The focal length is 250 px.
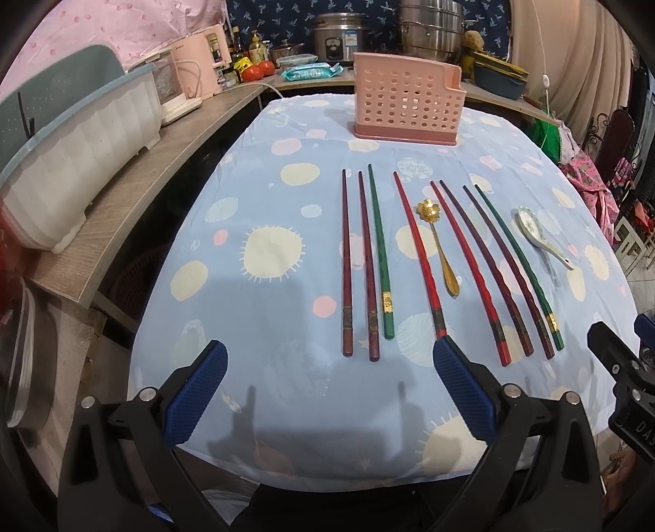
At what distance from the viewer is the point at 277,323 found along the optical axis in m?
0.201

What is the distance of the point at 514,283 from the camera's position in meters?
0.204

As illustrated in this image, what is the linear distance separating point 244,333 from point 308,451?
0.108m

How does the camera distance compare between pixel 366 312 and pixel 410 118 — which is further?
pixel 410 118

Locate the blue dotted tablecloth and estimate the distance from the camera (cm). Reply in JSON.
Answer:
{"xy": [270, 311], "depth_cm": 20.8}

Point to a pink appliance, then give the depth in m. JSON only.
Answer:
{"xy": [201, 66], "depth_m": 0.502}

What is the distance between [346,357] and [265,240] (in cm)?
14.3

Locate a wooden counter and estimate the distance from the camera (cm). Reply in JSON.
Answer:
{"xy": [123, 197], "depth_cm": 27.2}

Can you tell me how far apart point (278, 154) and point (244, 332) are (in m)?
0.279

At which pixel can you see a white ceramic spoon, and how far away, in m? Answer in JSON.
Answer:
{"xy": [532, 227], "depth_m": 0.245}

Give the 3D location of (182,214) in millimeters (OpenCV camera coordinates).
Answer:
(-416, -146, 625)

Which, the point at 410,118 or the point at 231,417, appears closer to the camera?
the point at 231,417

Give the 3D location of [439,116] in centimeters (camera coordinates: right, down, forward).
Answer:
(18.4, -24.5, 33.3)

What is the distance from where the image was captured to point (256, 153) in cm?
36.8

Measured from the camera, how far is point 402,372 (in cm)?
17.0

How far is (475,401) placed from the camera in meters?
0.069

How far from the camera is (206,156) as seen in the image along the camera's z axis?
21.38 inches

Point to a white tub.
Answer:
(74,164)

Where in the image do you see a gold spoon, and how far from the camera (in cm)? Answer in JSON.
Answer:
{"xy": [440, 250], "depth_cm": 23.5}

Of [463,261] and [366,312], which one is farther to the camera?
[463,261]

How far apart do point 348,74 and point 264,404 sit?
918 millimetres

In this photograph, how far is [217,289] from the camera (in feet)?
0.734

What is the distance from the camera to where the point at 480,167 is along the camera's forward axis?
321 millimetres
